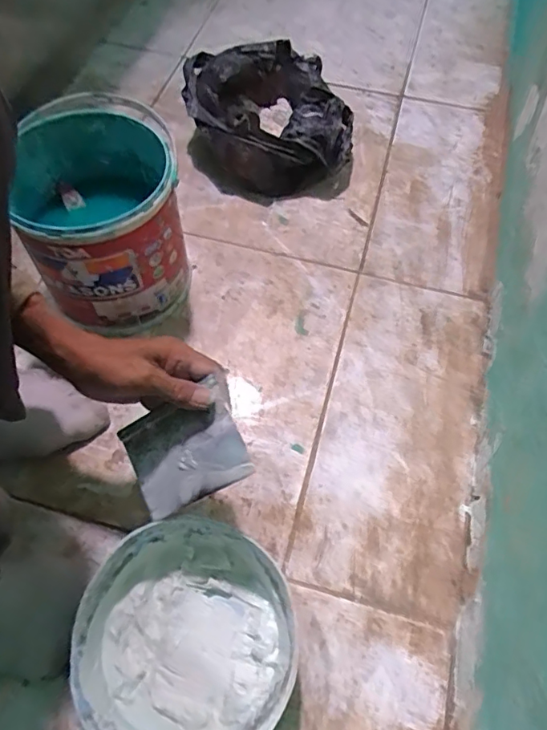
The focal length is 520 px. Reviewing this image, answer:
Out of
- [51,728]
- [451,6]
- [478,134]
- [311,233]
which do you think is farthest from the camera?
[451,6]

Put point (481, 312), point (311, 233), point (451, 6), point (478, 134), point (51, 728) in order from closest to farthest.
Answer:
1. point (51, 728)
2. point (481, 312)
3. point (311, 233)
4. point (478, 134)
5. point (451, 6)

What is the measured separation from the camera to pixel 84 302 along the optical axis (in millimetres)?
594

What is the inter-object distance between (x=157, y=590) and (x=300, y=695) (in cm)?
16.1

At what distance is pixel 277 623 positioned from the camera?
1.564 ft

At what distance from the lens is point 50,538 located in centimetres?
52.9

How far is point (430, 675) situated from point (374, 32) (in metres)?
1.119

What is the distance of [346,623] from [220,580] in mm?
129

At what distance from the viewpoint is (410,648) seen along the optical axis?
488 millimetres

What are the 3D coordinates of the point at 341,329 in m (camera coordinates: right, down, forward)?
(0.087, -0.046, 0.669)

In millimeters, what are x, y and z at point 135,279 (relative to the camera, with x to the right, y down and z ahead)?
(-155, -96, 586)

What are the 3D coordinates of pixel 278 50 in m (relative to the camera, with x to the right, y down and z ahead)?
(0.008, -0.497, 0.818)

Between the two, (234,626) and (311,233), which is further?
(311,233)

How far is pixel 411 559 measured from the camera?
20.79 inches

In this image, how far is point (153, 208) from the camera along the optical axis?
1.726 feet

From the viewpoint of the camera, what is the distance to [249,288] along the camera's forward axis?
700 mm

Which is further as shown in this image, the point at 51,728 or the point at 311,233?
the point at 311,233

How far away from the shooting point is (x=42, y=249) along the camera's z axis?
20.67 inches

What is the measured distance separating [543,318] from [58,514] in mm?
520

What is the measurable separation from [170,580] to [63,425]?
7.96 inches

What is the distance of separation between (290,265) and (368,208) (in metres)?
0.163

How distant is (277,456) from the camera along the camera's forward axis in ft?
1.897

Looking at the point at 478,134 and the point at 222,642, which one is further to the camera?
the point at 478,134
